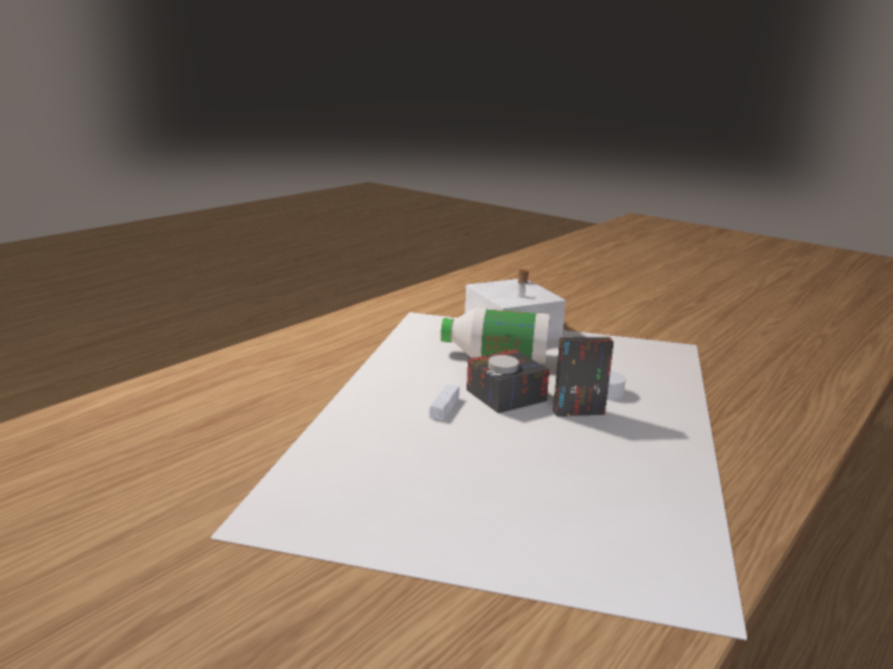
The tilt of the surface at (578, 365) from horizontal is 90°.
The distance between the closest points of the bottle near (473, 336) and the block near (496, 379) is 2.9 cm.
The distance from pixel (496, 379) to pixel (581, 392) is 8.8 cm.
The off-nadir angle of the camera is 69°.
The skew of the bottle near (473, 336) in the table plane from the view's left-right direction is 9°.
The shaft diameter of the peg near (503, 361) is 3.1 cm.
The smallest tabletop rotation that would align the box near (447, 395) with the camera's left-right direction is 72°.
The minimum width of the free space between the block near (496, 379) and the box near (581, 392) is 2.1 cm.
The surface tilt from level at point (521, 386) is 90°.
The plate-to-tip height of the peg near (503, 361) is 0.7 cm.
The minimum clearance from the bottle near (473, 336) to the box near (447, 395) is 9.1 cm.
